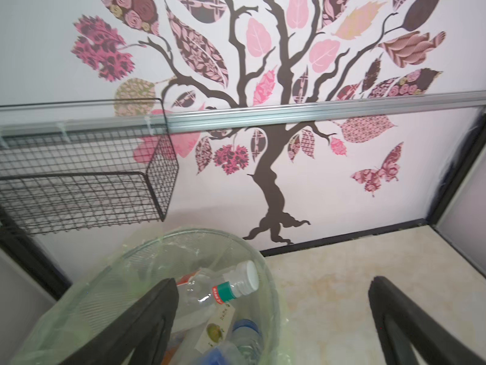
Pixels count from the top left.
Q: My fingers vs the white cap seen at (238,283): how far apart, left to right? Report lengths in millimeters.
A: Left: 43 mm.
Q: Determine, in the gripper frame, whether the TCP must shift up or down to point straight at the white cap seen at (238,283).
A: Down.
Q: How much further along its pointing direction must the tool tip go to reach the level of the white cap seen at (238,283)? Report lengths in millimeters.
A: 127 mm.
